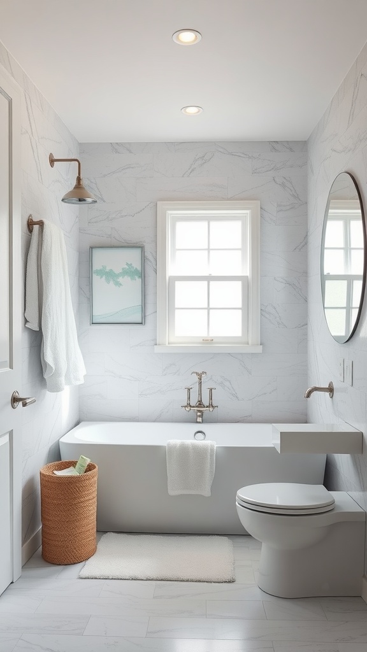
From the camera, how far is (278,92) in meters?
3.24

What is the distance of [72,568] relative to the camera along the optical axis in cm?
296

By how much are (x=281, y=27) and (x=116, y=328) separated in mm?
2386

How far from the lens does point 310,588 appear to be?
2.67 metres

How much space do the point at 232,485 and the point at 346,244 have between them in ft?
5.22

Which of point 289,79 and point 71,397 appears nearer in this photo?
point 289,79

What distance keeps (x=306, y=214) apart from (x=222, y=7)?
197 centimetres

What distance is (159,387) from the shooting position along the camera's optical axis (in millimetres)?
4172

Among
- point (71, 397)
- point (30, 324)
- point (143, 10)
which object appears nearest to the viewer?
point (143, 10)

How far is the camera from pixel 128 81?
310 cm

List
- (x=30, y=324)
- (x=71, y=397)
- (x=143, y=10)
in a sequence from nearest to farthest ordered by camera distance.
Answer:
(x=143, y=10) → (x=30, y=324) → (x=71, y=397)

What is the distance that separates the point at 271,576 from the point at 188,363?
1805mm

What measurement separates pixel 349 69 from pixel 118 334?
2374 millimetres

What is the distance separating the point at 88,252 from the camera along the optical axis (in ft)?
13.8

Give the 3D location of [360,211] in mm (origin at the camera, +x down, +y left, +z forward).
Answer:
(-578, -894, 2752)

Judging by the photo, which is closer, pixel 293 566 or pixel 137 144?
pixel 293 566

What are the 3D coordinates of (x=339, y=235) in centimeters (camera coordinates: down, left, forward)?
(-52, -90, 313)

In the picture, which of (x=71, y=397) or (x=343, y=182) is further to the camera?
(x=71, y=397)

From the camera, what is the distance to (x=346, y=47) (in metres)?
2.73

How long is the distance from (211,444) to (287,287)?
143 cm

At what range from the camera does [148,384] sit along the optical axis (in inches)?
164

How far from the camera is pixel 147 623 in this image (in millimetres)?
2412

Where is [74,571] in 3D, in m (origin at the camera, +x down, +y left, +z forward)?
(1.32, 0.58, 2.92)
